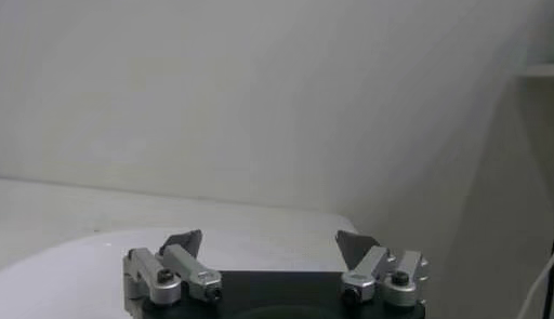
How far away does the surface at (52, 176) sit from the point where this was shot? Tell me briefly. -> About 575 mm.
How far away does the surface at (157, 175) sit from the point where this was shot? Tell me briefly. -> About 590 mm.
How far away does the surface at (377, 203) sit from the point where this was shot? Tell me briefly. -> About 636 mm.
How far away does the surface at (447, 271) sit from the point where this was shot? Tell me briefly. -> About 683 mm.
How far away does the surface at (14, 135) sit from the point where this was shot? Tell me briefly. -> About 554 mm.
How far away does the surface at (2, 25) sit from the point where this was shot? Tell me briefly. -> About 516 mm.
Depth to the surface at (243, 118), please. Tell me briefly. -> Estimated at 579 mm.
